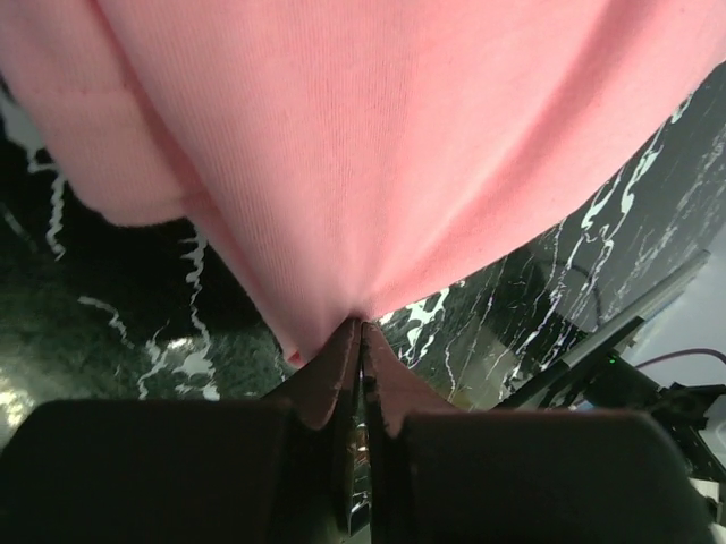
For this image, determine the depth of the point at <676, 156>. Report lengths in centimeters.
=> 28.0cm.
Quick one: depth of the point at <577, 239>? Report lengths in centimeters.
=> 25.2cm.
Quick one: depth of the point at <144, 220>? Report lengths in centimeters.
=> 8.8cm.
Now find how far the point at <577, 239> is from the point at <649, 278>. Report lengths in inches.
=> 10.5in.
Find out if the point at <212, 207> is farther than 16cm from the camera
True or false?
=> False.
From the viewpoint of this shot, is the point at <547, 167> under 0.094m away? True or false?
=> False.
